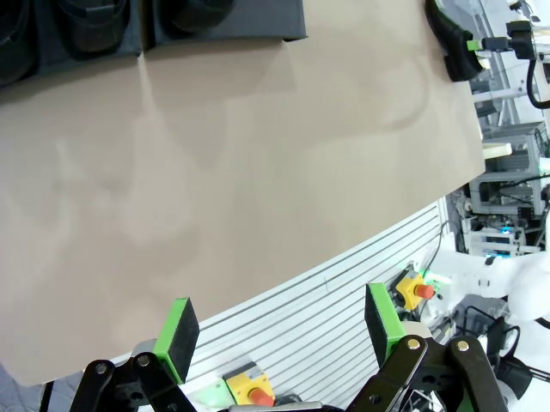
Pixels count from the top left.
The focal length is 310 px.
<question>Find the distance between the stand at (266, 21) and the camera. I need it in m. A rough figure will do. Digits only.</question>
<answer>0.36</answer>
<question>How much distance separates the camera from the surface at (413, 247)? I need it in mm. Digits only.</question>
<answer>832</answer>
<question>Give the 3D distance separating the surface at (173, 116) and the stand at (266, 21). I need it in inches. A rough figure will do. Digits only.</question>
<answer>7</answer>
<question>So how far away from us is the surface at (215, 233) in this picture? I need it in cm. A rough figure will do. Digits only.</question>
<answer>41</answer>
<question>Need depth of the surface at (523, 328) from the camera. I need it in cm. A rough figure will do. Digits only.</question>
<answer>239</answer>
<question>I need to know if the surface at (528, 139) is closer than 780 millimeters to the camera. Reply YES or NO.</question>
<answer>NO</answer>
